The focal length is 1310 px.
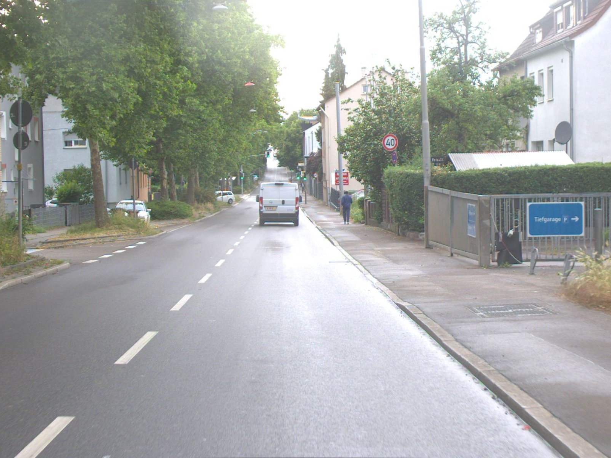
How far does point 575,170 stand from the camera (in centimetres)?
4095

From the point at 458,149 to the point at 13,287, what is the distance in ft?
85.6

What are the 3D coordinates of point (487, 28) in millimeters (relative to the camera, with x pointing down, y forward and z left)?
(-7518, 49402, -6888)

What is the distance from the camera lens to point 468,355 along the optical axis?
41.8ft

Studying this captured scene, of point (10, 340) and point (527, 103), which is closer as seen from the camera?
point (10, 340)

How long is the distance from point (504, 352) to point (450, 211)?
2308 centimetres

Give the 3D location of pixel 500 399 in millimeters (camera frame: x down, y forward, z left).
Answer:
(1354, 10503, -1559)

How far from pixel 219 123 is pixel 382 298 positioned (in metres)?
57.8

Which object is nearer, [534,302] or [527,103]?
[534,302]

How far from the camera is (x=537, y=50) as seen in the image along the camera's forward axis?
193 ft

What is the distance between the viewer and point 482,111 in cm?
4505

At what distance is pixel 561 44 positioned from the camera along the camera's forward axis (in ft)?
168

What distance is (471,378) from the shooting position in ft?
38.2

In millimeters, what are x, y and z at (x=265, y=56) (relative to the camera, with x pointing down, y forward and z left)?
(-9846, 75224, 2298)

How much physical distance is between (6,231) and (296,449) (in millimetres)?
19358

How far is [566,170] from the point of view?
41.0 m

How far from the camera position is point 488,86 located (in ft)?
152

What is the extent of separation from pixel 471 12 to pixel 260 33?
29.2 m

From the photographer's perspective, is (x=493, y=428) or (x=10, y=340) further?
(x=10, y=340)

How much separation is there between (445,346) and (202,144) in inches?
2506

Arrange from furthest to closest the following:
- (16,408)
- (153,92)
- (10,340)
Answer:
(153,92)
(10,340)
(16,408)

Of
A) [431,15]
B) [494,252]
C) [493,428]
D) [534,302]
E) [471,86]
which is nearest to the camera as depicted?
[493,428]

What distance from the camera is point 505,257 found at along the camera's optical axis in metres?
27.6
